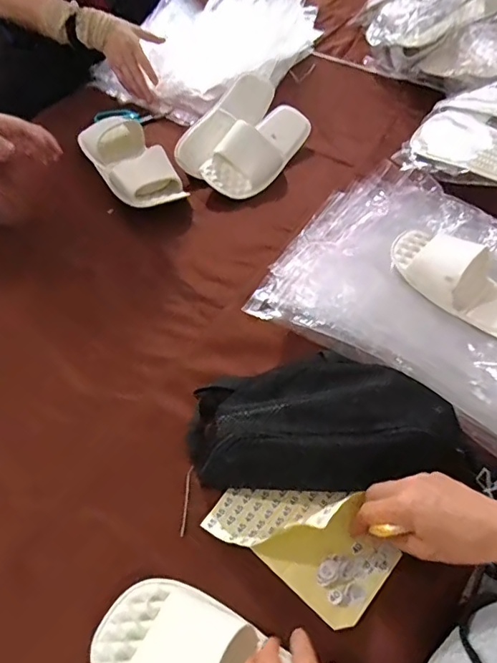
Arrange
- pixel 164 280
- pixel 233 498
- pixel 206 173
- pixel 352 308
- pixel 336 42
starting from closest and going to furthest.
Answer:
pixel 233 498, pixel 352 308, pixel 164 280, pixel 206 173, pixel 336 42

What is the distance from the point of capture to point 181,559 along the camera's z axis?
0.48 meters

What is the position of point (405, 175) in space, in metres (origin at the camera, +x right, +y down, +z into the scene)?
(0.236, -0.233, 0.731)

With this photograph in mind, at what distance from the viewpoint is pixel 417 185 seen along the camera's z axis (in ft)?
2.40

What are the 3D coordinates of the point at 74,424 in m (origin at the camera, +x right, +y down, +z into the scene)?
(-0.207, 0.110, 0.580)

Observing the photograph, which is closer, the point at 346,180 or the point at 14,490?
the point at 14,490

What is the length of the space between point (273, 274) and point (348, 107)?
0.49m

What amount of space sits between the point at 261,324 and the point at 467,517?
33.8 centimetres

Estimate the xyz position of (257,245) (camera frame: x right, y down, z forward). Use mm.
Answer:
(14, -130, 741)

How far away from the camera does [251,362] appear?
0.62 metres

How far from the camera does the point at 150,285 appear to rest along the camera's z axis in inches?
27.77

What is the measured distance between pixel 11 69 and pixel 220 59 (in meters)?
0.48

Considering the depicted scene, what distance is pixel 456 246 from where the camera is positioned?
65.7cm

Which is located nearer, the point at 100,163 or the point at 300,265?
the point at 300,265

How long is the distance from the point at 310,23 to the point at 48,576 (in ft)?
3.73

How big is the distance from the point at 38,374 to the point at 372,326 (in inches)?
16.57

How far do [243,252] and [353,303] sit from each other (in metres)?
0.20

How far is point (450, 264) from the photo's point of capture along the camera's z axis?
640 millimetres

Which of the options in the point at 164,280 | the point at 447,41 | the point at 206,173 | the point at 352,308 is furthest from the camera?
the point at 447,41

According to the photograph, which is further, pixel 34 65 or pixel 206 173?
pixel 34 65

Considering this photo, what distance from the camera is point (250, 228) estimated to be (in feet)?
2.52

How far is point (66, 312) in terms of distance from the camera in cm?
67.8

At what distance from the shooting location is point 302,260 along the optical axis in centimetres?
66.5
